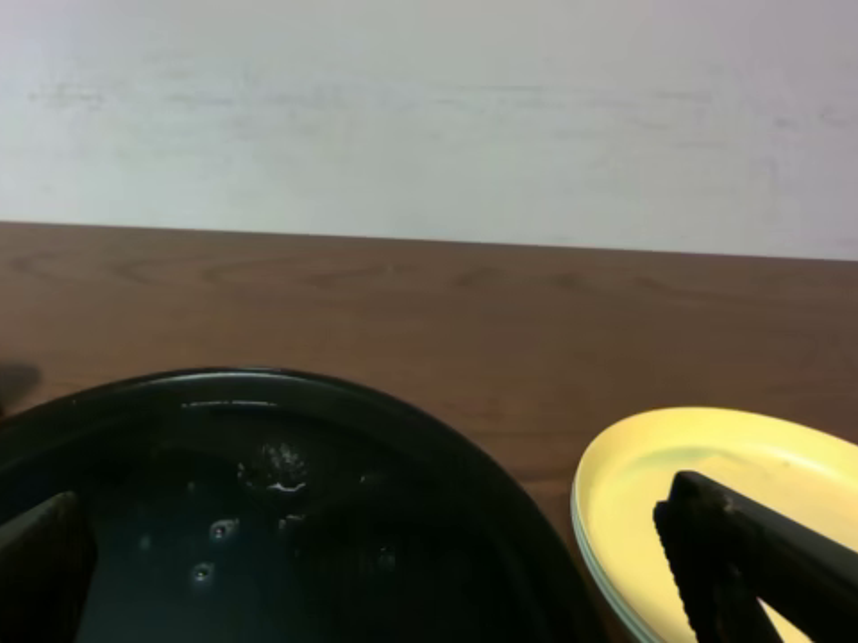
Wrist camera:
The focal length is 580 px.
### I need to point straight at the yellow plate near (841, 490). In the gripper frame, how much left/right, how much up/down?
right: 25.1 centimeters, then down: 13.6 centimeters

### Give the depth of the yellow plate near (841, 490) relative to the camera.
30.2 centimeters

